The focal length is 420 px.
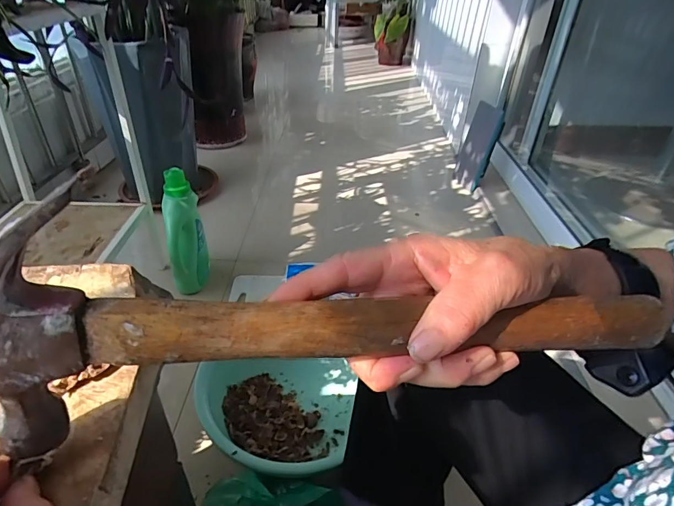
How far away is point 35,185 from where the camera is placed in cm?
129.5

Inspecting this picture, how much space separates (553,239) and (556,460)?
129.5cm

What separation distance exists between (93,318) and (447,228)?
4.440 feet

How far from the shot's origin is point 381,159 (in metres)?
1.889

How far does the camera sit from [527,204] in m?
1.569

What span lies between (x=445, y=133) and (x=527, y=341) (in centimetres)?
210.3

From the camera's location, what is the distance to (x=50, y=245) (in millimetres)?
902

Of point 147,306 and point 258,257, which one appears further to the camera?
point 258,257

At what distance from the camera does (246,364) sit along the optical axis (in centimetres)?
88.3

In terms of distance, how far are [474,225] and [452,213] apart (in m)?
0.116

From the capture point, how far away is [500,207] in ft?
4.923

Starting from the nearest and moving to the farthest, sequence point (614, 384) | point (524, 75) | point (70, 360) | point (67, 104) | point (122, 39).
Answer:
1. point (70, 360)
2. point (614, 384)
3. point (122, 39)
4. point (67, 104)
5. point (524, 75)

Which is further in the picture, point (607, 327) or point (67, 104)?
point (67, 104)

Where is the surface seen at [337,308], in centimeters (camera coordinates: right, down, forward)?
(0.0, 2.5, 19.1)

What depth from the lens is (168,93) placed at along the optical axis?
1.327 m

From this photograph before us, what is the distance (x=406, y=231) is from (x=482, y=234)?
0.241 metres

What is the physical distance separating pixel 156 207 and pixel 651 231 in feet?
5.154

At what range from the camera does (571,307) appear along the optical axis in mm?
223

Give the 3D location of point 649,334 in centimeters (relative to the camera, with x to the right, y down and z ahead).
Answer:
(16.1, 4.2, 23.4)

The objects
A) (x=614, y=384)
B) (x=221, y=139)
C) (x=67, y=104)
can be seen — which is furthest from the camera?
(x=221, y=139)

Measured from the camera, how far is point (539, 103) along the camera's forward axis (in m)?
1.437

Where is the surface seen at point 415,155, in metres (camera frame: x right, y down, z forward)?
(0.343, -0.430, 1.917)

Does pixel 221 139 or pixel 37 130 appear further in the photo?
pixel 221 139
